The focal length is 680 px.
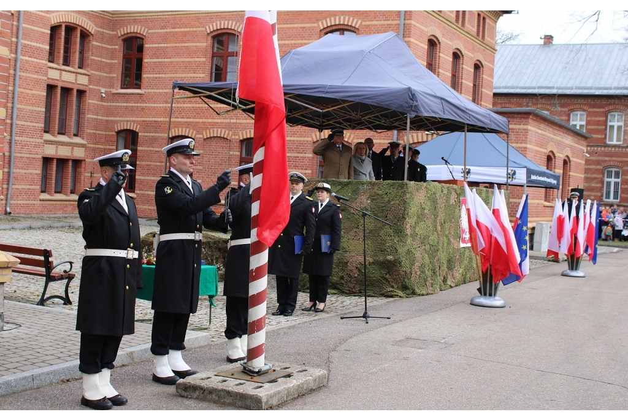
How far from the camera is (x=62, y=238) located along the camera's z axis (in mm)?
18188

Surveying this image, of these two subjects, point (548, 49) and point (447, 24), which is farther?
point (548, 49)

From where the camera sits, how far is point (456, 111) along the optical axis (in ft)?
40.3

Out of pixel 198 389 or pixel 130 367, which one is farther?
pixel 130 367

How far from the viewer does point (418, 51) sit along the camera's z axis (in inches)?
886

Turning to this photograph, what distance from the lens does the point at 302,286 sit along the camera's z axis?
479 inches

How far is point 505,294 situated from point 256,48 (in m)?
8.30

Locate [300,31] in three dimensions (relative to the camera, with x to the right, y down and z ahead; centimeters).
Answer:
(-48, -616, 2342)

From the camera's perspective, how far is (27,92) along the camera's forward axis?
23.3 m

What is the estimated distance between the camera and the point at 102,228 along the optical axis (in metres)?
5.15

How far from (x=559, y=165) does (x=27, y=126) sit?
21.3 m

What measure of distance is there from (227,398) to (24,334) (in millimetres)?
2960

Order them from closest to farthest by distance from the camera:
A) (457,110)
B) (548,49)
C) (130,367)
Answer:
(130,367) → (457,110) → (548,49)

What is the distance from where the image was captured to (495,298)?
10.9 meters

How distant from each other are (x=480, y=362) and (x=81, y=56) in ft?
74.4

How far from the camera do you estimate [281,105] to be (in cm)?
568

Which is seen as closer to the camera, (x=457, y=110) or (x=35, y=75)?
(x=457, y=110)

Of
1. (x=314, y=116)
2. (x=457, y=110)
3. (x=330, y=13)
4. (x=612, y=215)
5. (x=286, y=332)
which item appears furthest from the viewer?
(x=612, y=215)

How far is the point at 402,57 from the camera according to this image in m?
13.9

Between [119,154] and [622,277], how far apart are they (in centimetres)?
1439

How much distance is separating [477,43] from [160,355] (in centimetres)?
2391

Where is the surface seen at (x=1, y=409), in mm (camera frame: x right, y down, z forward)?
(-2284, 1457, 4961)

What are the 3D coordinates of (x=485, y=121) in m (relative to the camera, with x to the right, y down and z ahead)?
(3.35, -1.72, 13.25)
